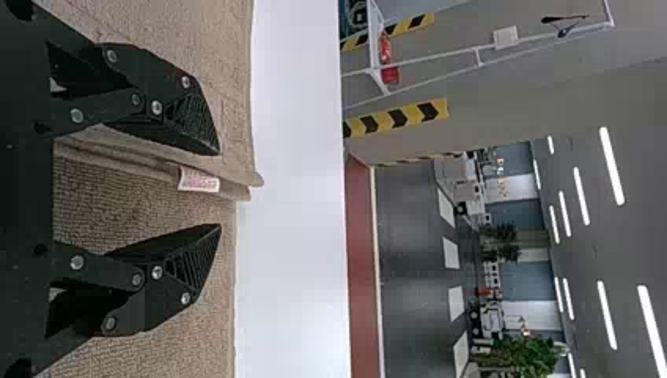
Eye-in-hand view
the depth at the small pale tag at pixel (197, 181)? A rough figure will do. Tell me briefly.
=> 0.2 metres from the camera.
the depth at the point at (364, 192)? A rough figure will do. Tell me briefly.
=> 3.0 metres from the camera.
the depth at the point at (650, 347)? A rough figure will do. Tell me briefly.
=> 5.0 metres from the camera.
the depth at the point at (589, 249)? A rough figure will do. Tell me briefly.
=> 7.5 metres from the camera.
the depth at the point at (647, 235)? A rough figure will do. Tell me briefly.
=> 4.5 metres from the camera.
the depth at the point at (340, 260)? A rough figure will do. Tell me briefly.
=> 0.4 metres from the camera.
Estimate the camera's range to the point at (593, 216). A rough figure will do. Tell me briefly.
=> 6.8 metres or so.
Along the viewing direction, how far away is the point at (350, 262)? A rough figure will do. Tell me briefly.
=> Roughly 2.6 metres from the viewpoint.
